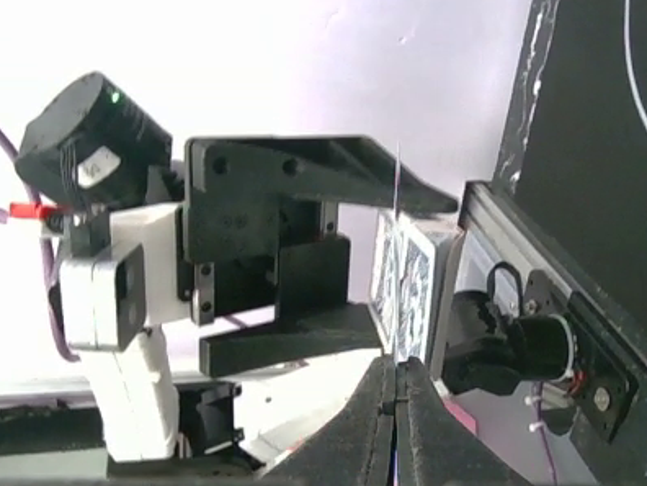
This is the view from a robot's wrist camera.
For this image, determine the depth of pixel (67, 406).

87.1 cm

For this image, determine the depth of pixel (624, 424).

51.0 cm

For this image, determine the depth of pixel (231, 305).

33.9 cm

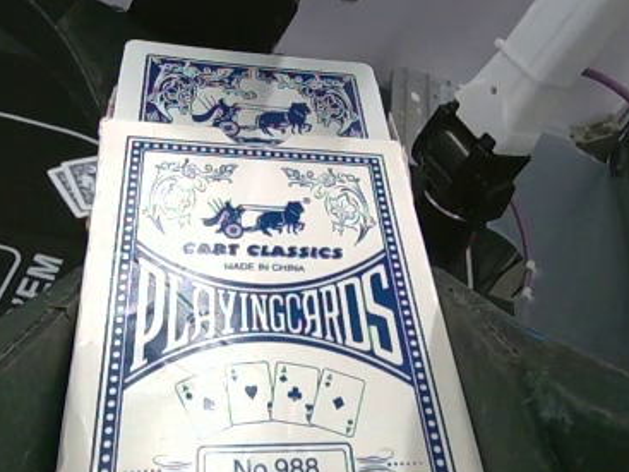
For this image, determine the depth of pixel (191, 100).

14.9 cm

For this image, determine the depth of pixel (91, 366).

10.2 cm

For this image, determine the depth of pixel (285, 84).

15.9 cm

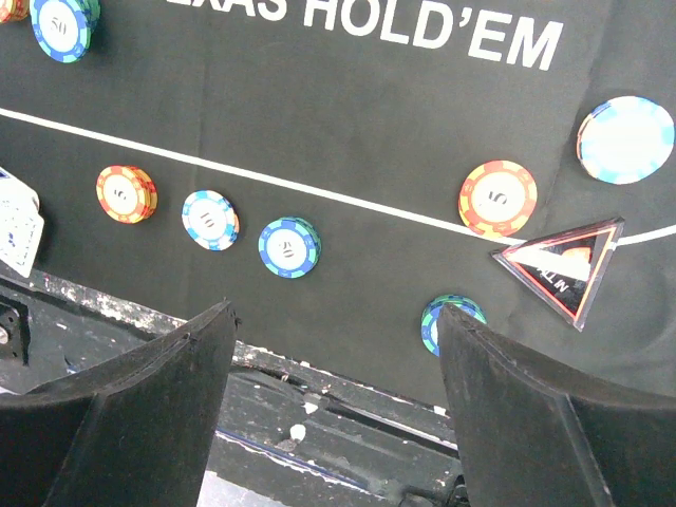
For this image, determine the depth of pixel (273, 380).

34.2 cm

For this image, determine the depth of pixel (136, 301).

34.0 cm

For this image, determine the depth of pixel (127, 454).

7.3 cm

